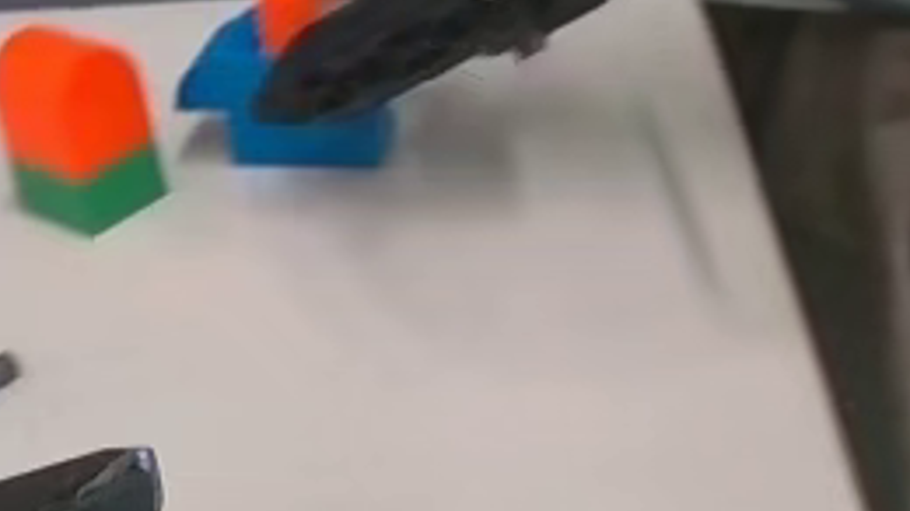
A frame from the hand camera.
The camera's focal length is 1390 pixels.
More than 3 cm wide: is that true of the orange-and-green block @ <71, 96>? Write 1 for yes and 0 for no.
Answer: 1
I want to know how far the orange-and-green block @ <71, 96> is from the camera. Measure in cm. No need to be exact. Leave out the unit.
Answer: 38
